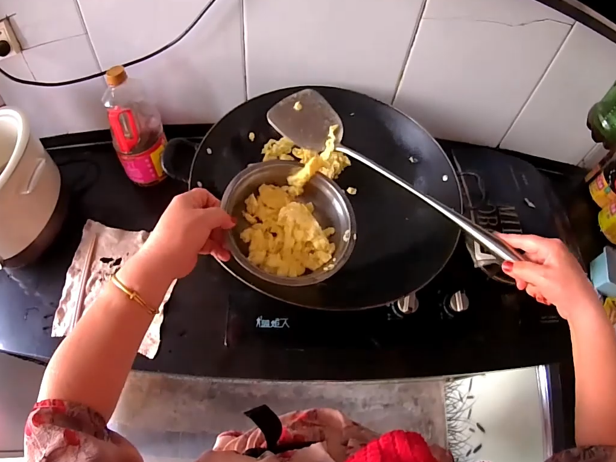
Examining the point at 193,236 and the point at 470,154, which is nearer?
the point at 193,236

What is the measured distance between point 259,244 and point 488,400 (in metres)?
0.898

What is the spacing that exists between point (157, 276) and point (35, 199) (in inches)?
16.24

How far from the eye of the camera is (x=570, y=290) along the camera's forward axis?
31.5 centimetres

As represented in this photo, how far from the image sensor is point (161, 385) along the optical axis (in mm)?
1269

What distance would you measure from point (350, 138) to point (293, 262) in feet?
1.038

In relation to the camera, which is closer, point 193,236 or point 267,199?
point 193,236

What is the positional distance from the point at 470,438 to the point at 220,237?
1085 mm

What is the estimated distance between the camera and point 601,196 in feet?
2.747

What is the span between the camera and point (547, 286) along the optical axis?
33.5 centimetres

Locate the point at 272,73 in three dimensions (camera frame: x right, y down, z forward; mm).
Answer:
(-69, -307, 675)

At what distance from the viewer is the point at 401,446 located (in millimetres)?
261

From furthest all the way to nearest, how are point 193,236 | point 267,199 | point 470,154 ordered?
1. point 470,154
2. point 267,199
3. point 193,236

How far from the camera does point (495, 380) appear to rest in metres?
0.898

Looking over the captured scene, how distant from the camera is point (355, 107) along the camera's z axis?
677 millimetres

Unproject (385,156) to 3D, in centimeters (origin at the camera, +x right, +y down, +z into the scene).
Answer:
(14.1, -13.7, 66.5)

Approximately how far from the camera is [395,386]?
53.61 inches

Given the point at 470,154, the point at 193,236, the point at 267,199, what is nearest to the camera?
the point at 193,236

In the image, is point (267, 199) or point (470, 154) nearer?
point (267, 199)

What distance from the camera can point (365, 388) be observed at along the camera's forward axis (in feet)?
4.385

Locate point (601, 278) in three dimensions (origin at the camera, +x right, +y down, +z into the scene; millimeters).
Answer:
(709, 95, 685)

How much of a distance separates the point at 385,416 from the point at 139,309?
1.268m

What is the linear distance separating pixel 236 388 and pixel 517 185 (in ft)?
3.863
